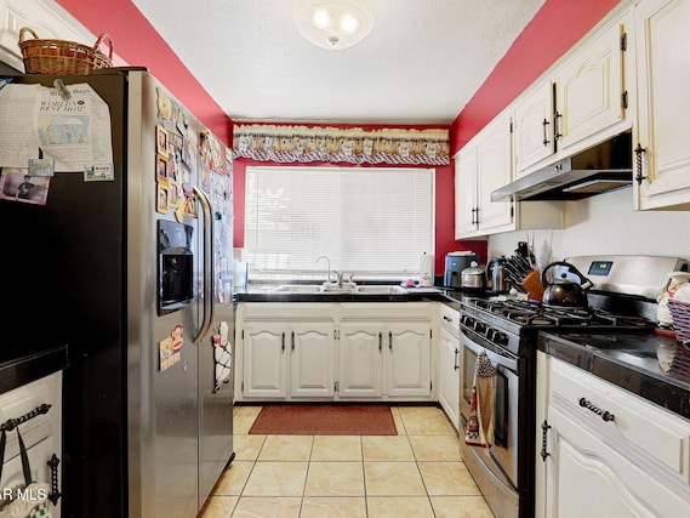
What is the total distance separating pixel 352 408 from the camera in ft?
9.39

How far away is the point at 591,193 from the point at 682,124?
3.00 ft

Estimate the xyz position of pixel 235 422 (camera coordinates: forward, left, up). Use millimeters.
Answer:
(2634, 781, -1172)

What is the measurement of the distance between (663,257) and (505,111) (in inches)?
49.7

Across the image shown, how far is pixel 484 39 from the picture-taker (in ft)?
7.29

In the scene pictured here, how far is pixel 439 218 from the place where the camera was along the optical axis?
3546 millimetres

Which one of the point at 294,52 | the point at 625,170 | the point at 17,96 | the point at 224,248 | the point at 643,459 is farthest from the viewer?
the point at 294,52

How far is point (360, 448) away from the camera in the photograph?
7.47 ft

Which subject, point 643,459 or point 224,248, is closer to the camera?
point 643,459

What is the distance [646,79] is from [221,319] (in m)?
1.97

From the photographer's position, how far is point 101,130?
1.13 meters

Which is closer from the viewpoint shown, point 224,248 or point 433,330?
point 224,248

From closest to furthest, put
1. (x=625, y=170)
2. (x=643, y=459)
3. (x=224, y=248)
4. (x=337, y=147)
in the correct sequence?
1. (x=643, y=459)
2. (x=625, y=170)
3. (x=224, y=248)
4. (x=337, y=147)

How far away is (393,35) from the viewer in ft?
7.13

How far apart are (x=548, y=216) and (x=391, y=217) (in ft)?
5.21

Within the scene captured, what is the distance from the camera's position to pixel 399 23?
6.76 ft

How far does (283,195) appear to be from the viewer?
355cm

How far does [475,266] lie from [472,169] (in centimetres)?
78

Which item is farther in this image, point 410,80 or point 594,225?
point 410,80

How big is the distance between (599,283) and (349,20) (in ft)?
5.76

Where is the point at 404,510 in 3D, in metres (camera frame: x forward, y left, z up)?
(1.73, -0.28, -1.18)

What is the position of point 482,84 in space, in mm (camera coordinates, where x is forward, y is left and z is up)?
(2759, -1037, 1320)

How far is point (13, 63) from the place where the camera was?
4.37 feet
